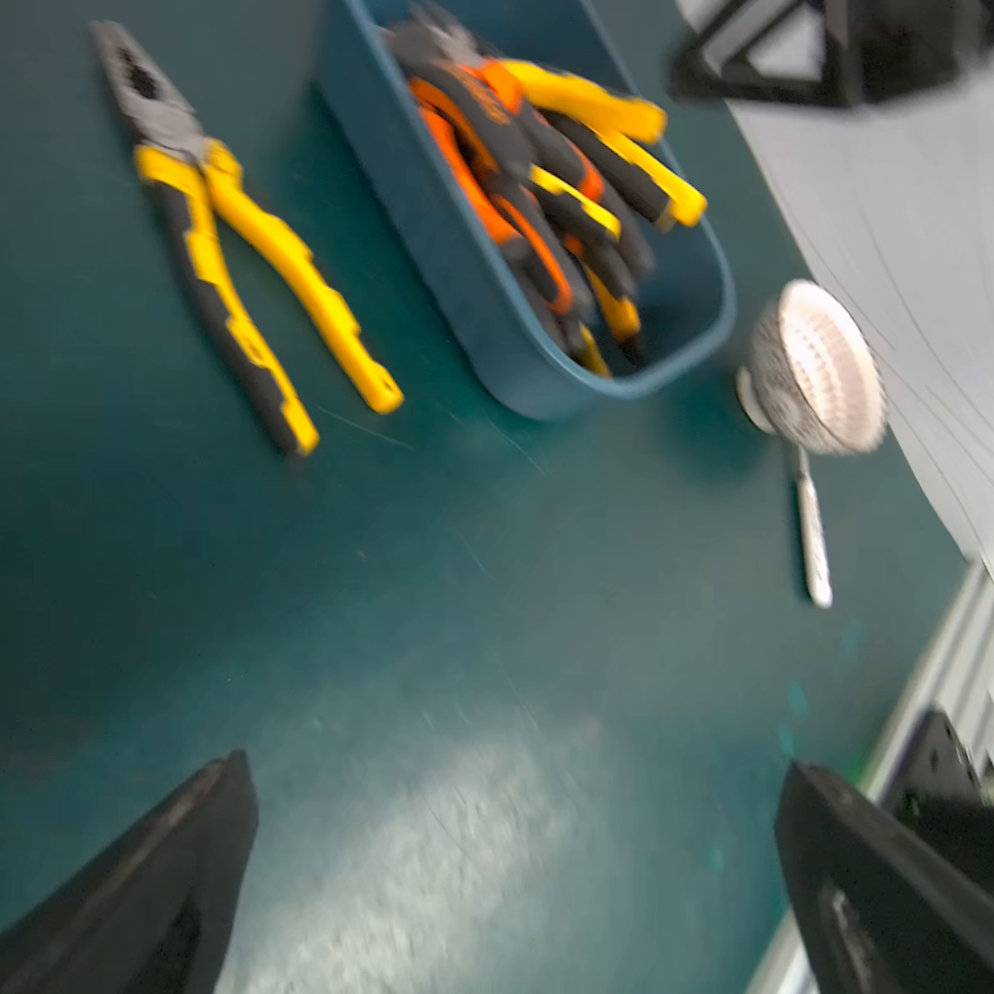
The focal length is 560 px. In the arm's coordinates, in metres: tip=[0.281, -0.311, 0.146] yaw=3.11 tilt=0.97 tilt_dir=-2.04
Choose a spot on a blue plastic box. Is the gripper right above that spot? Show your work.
Blue plastic box: pixel (552, 32)
Spot straight below the gripper: (322, 754)
Offset right in the picture ≈ 0.075 m
Offset up in the picture ≈ 0.366 m
Picture right, in the arm's axes = (cos(yaw), sin(yaw)) = (cos(3.11), sin(3.11)) = (-1.000, 0.032)
Picture up, in the arm's axes = (-sin(yaw), cos(yaw)) = (-0.032, -1.000)
Move = offset right * picture right + offset up * picture up = 0.075 * (-1.000, 0.032) + 0.366 * (-0.032, -1.000) = (-0.087, -0.364) m
New position = tip + move = (0.281, -0.311) + (-0.087, -0.364) = (0.194, -0.675) m
Distance to move = sqrt((-0.087)^2 + (-0.364)^2) = 0.374 m
Lined up (within 0.02 m)? 0.374 >= 0.02, so no
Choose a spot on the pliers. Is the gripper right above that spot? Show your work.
Pliers: pixel (187, 167)
Spot straight below the gripper: (322, 754)
Offset right in the picture ≈ -0.081 m
Offset up in the picture ≈ 0.199 m
Picture right, in the arm's axes = (cos(yaw), sin(yaw)) = (cos(3.11), sin(3.11)) = (-1.000, 0.032)
Picture up, in the arm's axes = (-sin(yaw), cos(yaw)) = (-0.032, -1.000)
Move = offset right * picture right + offset up * picture up = -0.081 * (-1.000, 0.032) + 0.199 * (-0.032, -1.000) = (0.075, -0.202) m
New position = tip + move = (0.281, -0.311) + (0.075, -0.202) = (0.356, -0.513) m
Distance to move = sqrt(0.075^2 + (-0.202)^2) = 0.215 m
Lined up (within 0.02 m)? 0.215 >= 0.02, so no
